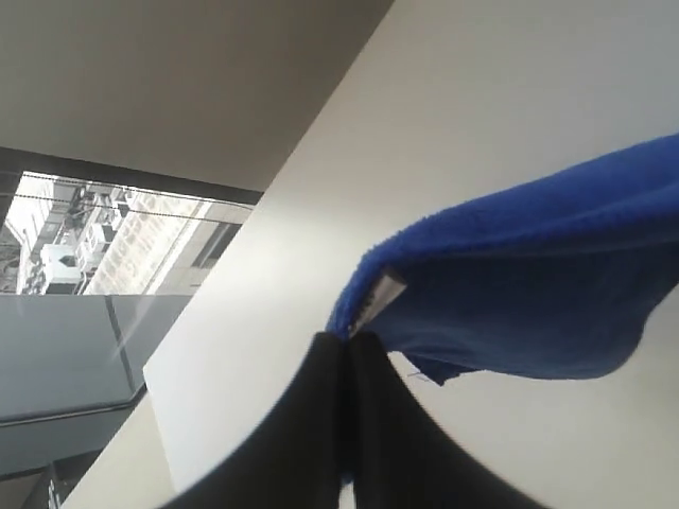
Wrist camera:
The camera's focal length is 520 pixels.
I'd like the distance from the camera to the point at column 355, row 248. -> about 60.1 cm
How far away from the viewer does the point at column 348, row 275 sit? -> about 60.5 cm
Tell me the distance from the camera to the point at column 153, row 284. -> about 208.4 cm
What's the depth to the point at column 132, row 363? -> about 236.8 cm
